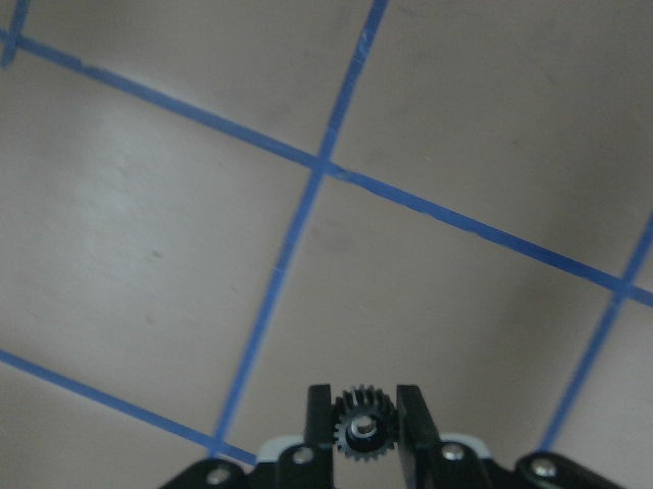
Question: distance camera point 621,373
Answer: 356 mm

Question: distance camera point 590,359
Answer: 356 mm

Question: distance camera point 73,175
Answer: 362 mm

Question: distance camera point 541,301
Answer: 352 mm

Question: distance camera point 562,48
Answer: 326 mm

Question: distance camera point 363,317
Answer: 363 mm

